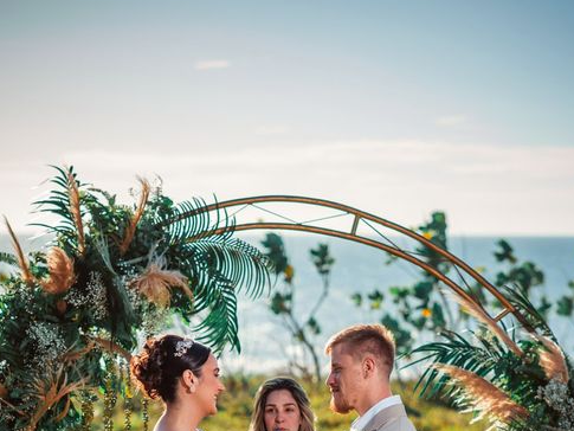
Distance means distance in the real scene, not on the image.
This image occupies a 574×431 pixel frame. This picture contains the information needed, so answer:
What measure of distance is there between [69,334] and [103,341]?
0.21 m

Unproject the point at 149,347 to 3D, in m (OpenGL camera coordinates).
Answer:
(-0.73, -0.70, -4.60)

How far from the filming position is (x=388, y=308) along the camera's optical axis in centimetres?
5074

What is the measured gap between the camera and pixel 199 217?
5746 mm

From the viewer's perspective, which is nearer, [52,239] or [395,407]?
[395,407]

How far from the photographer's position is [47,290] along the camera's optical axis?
204 inches

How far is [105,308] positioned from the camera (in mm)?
5240

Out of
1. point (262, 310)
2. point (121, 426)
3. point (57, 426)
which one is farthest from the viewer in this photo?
point (262, 310)

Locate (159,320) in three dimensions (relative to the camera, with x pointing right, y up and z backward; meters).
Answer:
(-0.77, -0.63, -5.25)

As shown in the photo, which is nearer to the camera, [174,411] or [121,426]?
[174,411]

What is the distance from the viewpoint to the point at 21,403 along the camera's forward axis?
5109 millimetres

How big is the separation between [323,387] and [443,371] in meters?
9.33

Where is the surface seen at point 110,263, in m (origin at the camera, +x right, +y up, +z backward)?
(-1.06, -0.29, -5.26)

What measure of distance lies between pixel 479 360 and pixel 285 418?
4.73 feet

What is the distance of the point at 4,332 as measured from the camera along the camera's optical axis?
5206 millimetres

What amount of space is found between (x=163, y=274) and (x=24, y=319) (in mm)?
881

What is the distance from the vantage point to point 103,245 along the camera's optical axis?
5163mm

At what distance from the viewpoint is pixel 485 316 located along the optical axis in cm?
583

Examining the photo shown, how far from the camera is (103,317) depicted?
5.25 meters

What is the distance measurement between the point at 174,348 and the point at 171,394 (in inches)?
9.2

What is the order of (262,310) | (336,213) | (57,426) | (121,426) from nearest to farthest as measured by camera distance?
(57,426)
(336,213)
(121,426)
(262,310)

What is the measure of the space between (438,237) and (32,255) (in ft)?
26.4
